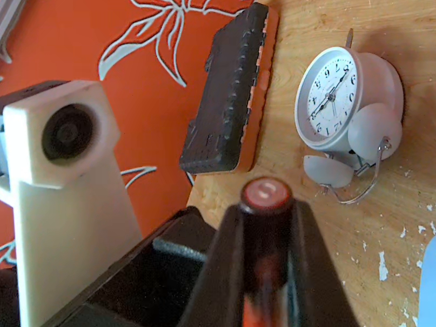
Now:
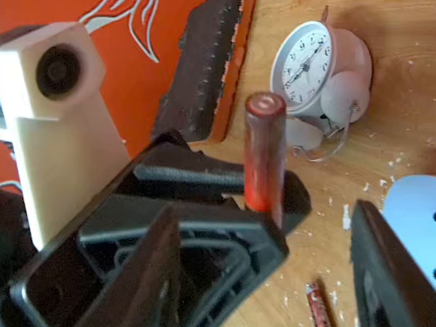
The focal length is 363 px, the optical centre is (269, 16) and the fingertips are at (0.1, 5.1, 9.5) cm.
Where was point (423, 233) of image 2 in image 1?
out of view
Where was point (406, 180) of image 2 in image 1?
out of view
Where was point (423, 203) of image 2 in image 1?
out of view
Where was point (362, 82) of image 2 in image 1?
[392, 115]
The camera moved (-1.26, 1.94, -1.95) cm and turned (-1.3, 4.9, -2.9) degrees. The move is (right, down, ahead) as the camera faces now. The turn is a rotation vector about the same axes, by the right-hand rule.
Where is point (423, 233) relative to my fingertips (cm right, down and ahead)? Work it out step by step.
Match in image 1: out of view, so can't triangulate
Estimated depth: about 23.9 cm
Right of the camera: about 10.2 cm
Down from the camera: about 13.3 cm
From the fingertips = (right, down, depth) - fingertips = (10.2, 13.3, 23.9) - (0.1, 5.1, 9.5) = (10.1, 8.2, 14.4) cm
If I closed now, would that point be between the fingertips? no
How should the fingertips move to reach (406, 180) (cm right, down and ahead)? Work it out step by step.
Match in image 1: out of view, so can't triangulate
Estimated depth: about 26.5 cm
Right of the camera: about 10.0 cm
Down from the camera: about 11.2 cm
From the fingertips = (right, down, depth) - fingertips = (10.0, 11.2, 26.5) - (0.1, 5.1, 9.5) = (9.9, 6.1, 17.0) cm
If I closed now, would that point be between the fingertips? no
